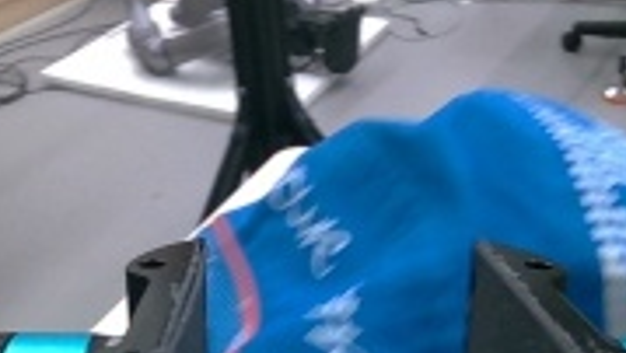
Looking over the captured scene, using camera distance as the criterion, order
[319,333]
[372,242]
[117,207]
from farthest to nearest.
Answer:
[117,207]
[372,242]
[319,333]

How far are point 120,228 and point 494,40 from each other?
4.300 ft

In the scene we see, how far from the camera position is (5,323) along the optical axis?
143.6 centimetres

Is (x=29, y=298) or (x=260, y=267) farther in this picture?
(x=29, y=298)

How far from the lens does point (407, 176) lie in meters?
0.178

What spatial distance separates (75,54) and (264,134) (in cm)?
126.9

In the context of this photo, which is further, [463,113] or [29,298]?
[29,298]

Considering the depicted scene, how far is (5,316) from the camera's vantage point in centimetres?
145.6

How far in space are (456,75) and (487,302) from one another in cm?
216.5

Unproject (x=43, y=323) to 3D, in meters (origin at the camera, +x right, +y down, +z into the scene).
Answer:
(-0.525, 0.285, 1.429)

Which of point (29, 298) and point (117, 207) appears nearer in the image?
point (29, 298)

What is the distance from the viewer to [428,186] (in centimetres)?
17.2

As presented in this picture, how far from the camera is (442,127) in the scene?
189 mm

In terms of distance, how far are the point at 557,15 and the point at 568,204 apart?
2503 mm

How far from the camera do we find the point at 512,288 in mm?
93

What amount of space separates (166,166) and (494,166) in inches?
69.81

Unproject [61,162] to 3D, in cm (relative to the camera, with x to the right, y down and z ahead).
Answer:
(-65.4, -3.5, 195.3)

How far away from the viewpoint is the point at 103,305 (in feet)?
4.816

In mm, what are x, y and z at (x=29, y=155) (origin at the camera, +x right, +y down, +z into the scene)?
(-750, -55, 1987)

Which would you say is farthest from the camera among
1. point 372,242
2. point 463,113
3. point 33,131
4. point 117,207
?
point 33,131

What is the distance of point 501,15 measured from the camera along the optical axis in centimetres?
253.9

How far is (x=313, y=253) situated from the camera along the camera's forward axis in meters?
0.182

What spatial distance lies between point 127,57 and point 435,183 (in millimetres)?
2343
